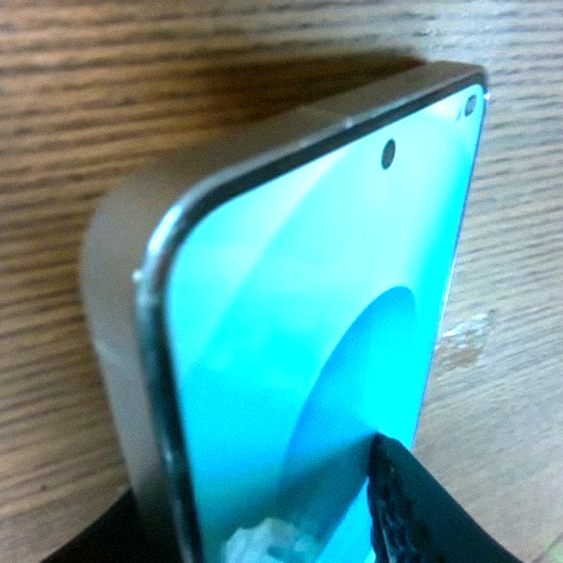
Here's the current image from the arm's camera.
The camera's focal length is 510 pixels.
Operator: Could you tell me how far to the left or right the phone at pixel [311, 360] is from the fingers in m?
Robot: 0.003 to the right
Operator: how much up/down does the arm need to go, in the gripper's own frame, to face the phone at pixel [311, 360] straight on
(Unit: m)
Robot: 0.033 up
